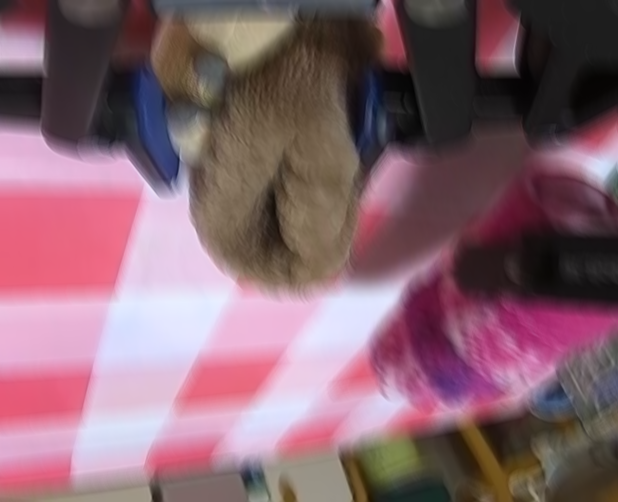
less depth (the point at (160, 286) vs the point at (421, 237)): the point at (160, 286)
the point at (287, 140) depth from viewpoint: 12.0 cm
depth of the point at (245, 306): 29.9 cm
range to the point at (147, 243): 23.9 cm
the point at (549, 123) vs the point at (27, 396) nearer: the point at (549, 123)
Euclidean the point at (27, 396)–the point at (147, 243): 13.1 cm
